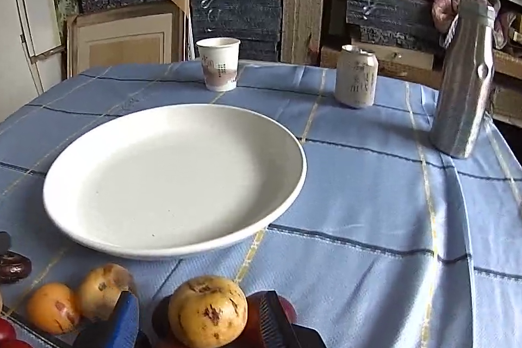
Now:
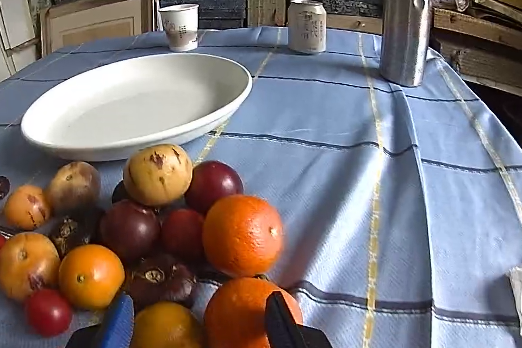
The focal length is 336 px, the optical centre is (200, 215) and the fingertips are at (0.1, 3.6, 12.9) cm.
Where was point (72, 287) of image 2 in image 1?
out of view
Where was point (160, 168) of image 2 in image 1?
[216, 324]
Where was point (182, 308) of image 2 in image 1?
out of view
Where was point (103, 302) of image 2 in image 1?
out of view
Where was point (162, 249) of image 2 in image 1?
out of view
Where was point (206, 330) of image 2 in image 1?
out of view
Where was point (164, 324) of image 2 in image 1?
out of view
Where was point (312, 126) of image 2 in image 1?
[366, 221]
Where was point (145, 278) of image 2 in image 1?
out of view
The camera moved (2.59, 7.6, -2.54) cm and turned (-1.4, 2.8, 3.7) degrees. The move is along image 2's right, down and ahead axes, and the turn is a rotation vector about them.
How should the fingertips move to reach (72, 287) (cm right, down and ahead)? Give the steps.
Same point in image 1: out of view, so can't triangulate
Estimated depth: about 16.6 cm
Right of the camera: about -6.8 cm
Down from the camera: about 3.8 cm
Offset = (right, down, depth) - fingertips = (-6.8, 3.8, 16.6) - (0.1, 3.6, 12.9) = (-6.9, 0.2, 3.7) cm
Between the fingers? no
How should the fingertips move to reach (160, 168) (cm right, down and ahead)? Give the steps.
Same point in image 1: (216, 324)
Lens distortion: small
Corrected for the turn = (216, 324) rotated by (1.4, -2.8, -3.7) degrees = (206, 314)
Disparity in y = 314 - 168 = 146 px
Pixels from centre = 314 - 215 = 99 px
Depth = (focal length * move down - pixels from centre * move ahead) / disparity = (336 * 7.6 - 99 * (-2.54)) / 146 = (2553.6 - (-251.46)) / 146 = 2805.06 / 146 = 19.2 cm
Right of the camera = (x - centre x) * depth / focal length = (160 - 200) * 19.2 / 336 = -2.3 cm
Down from the camera = (y - centre y) * depth / focal length = (168 - 215) * 19.2 / 336 = -2.7 cm
Offset = (right, down, depth) - fingertips = (-2.3, -2.7, 19.2) - (0.1, 3.6, 12.9) = (-2.4, -6.3, 6.3) cm
Between the fingers? no
